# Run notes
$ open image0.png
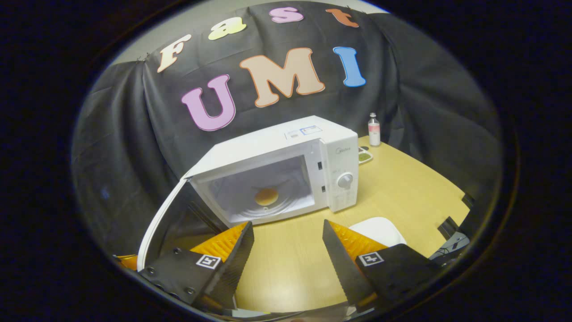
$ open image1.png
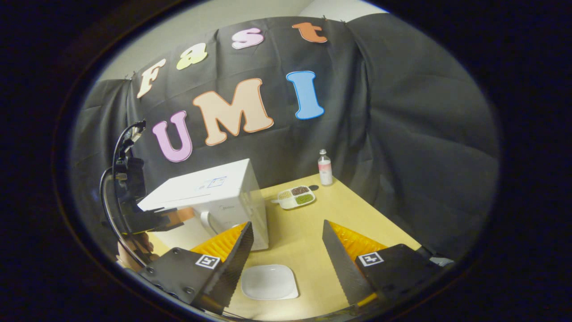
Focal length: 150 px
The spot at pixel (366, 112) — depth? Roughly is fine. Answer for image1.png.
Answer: around 0.69 m
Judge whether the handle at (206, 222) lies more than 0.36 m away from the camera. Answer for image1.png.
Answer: nope
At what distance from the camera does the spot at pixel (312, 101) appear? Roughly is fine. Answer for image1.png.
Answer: around 0.65 m
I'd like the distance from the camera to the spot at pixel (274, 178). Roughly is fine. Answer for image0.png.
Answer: around 0.56 m
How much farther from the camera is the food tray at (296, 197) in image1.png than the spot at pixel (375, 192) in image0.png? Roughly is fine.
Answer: 0.21 m
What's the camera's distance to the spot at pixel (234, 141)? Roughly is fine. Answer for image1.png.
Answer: around 0.66 m
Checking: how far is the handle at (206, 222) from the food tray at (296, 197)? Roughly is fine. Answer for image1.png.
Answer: around 0.42 m
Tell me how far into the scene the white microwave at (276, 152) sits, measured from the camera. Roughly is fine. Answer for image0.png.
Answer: around 0.30 m
